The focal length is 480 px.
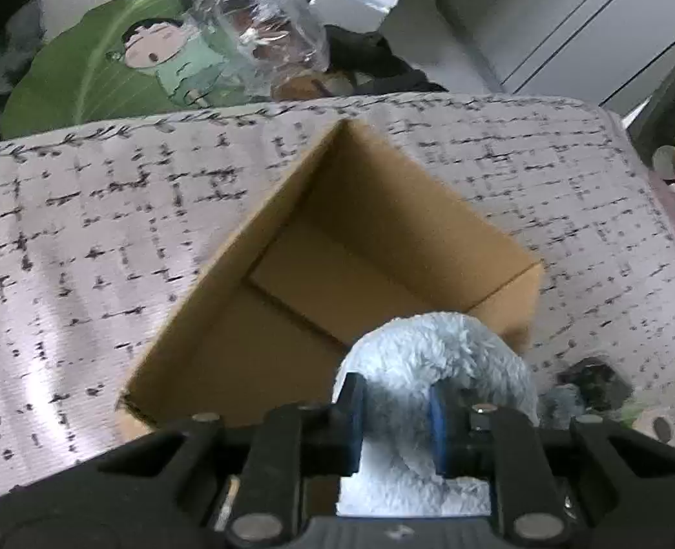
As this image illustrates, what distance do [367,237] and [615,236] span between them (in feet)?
1.050

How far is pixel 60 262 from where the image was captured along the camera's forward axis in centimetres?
25.0

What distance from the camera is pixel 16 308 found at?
22.9cm

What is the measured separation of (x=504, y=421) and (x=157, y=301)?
22.7cm

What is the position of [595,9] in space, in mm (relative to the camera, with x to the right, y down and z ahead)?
(647, -696, 978)

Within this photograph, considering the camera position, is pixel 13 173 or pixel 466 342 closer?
pixel 466 342

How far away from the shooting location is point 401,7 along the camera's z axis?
132.1 cm

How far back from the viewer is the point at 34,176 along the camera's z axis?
10.08 inches

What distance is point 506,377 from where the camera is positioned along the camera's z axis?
0.142 meters

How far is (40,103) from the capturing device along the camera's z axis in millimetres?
738

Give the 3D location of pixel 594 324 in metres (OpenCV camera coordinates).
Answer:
(0.239, 0.048, 0.403)

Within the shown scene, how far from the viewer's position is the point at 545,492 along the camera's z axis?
0.211 ft

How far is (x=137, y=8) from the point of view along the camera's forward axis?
91.3 centimetres

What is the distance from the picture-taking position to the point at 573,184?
0.469 meters

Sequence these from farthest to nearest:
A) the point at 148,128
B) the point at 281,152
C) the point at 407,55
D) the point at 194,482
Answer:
the point at 407,55
the point at 281,152
the point at 148,128
the point at 194,482

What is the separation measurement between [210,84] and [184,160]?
27.04 inches

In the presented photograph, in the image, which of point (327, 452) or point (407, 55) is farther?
point (407, 55)

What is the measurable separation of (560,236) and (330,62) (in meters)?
0.796

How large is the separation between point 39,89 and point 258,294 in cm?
78.9

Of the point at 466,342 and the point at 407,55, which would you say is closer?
the point at 466,342

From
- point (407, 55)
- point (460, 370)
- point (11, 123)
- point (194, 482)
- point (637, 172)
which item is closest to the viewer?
point (194, 482)

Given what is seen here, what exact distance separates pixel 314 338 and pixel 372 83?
0.894 m

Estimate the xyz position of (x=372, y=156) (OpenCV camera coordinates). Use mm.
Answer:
(19, -68, 273)
